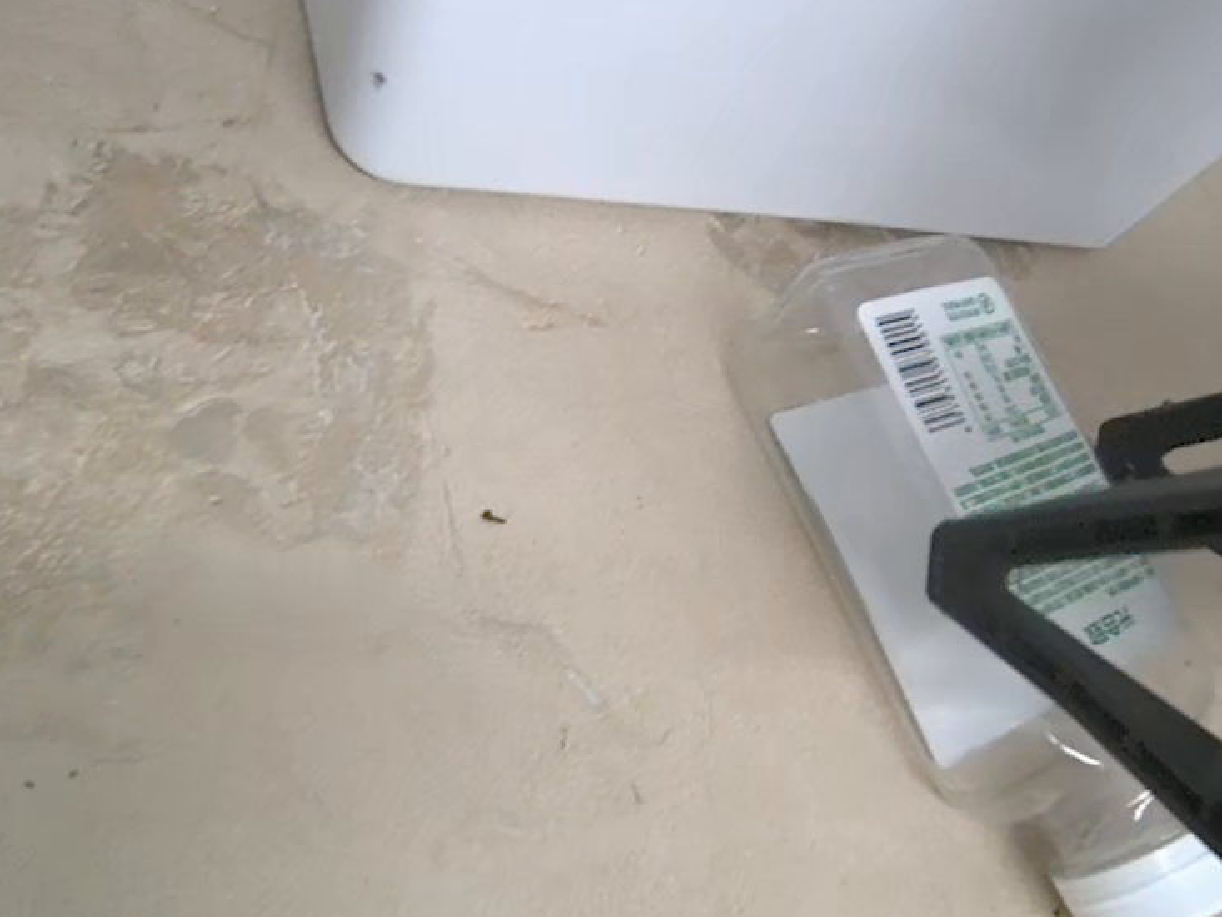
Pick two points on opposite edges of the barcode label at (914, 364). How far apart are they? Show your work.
Actual size ≈ 2.8 cm
Opposite edges: (890, 312), (946, 431)
Size in the image = √((946 − 890)² + (431 − 312)²) = 132 px
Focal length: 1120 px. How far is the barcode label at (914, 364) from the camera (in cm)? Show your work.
Distance = focal length × actual size / size in the image = 1120 × 2.8 / 132 = 23.8 cm
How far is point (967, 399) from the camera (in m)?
0.26
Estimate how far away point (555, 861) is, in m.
0.22
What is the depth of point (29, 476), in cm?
20.2
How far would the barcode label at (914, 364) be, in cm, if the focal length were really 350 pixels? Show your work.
Distance = focal length × actual size / size in the image = 350 × 2.8 / 132 = 7.4 cm
